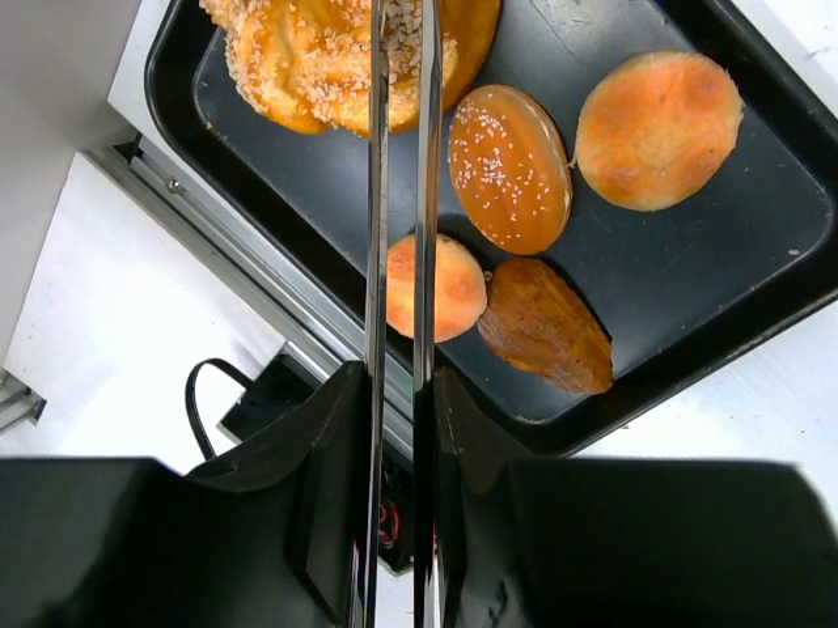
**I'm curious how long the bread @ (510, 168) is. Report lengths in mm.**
Around 84 mm, longest side.

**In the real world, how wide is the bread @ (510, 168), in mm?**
Something like 54 mm.

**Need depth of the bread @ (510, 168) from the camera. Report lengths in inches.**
Roughly 9.1 in from the viewpoint.

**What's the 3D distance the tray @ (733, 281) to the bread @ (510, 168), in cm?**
Straight line: 13.7 cm.

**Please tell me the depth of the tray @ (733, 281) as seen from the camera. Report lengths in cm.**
The depth is 26.6 cm.

